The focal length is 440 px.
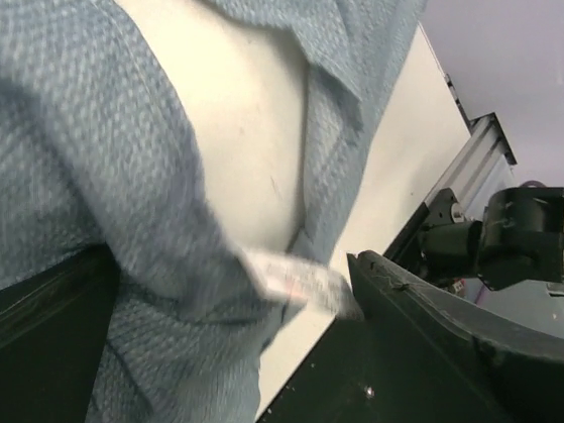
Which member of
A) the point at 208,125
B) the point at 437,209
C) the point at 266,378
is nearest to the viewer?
the point at 208,125

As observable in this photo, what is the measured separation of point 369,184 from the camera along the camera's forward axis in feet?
1.569

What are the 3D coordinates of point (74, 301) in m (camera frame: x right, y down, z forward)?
(-0.053, 0.023, 0.107)

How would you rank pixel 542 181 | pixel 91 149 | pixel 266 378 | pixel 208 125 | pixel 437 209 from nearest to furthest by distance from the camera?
pixel 91 149
pixel 208 125
pixel 266 378
pixel 437 209
pixel 542 181

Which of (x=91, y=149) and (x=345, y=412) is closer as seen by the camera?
(x=91, y=149)

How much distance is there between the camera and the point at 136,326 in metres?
0.124

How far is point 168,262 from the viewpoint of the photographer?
0.112 m

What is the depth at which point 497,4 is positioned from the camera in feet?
2.010

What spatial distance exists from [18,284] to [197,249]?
0.044 metres

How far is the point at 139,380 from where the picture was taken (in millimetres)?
128

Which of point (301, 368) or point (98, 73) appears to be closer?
point (98, 73)

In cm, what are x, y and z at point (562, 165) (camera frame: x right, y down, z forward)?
(42.1, -7.0, 68.7)

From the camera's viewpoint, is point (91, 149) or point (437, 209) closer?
point (91, 149)

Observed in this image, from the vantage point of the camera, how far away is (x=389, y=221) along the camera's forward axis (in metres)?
0.492

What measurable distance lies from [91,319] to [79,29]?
75 millimetres

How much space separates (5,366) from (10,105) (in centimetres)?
5.1

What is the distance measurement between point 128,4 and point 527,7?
0.641 metres

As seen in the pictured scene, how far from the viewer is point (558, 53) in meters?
0.607

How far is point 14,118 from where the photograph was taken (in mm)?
84

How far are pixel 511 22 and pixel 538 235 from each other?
1.196 feet

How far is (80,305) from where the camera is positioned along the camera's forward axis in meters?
0.110

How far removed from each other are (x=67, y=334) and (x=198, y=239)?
4.0 centimetres

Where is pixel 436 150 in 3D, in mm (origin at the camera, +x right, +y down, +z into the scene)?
(199, -79, 582)
